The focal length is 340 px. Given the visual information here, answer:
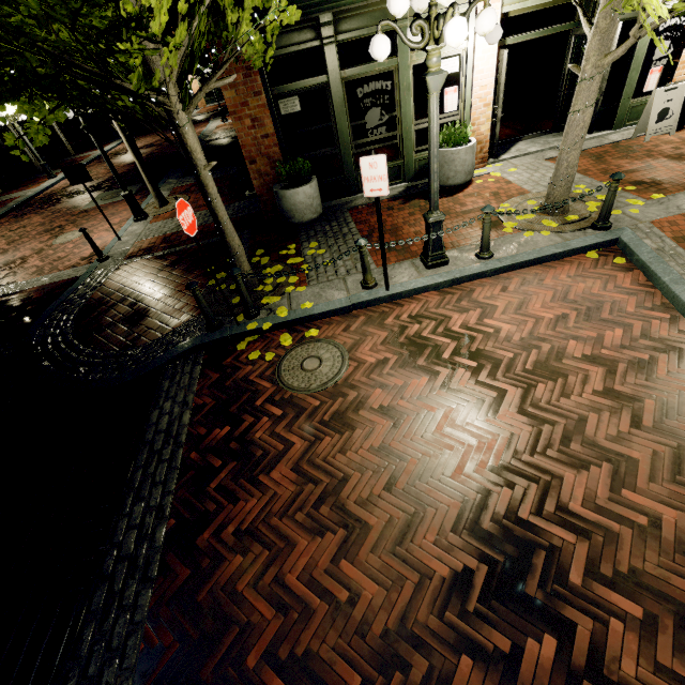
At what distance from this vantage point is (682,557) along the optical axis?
8.37 ft

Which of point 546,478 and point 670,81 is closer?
point 546,478

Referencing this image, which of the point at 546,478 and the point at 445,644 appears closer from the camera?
the point at 445,644

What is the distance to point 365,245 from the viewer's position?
5.21 metres

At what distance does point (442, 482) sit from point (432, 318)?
2.48m

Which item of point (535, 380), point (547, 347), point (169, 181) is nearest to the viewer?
point (535, 380)

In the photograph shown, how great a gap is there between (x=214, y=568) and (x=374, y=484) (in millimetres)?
1620

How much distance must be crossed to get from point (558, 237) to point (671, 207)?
2.03 m

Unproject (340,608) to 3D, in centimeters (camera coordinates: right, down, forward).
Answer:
(-1, 209, 270)

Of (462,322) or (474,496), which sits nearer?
(474,496)

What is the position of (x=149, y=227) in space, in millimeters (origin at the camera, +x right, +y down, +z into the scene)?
(-5716, -3404, 10133)

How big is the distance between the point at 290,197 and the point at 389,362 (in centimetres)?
495

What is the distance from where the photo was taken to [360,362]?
465 cm

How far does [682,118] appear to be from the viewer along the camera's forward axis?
818cm

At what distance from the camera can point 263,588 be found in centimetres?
289

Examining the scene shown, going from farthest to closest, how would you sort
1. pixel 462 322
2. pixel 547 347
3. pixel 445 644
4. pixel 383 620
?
pixel 462 322, pixel 547 347, pixel 383 620, pixel 445 644

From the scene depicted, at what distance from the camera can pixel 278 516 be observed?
3.31m

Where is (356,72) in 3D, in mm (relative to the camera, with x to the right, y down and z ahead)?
(304, -5687, 7207)

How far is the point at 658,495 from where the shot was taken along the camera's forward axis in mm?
2871

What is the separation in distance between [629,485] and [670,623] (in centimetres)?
97

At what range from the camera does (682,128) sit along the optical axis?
8375 millimetres

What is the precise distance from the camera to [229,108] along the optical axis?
7.14 m

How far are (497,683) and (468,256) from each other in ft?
17.3
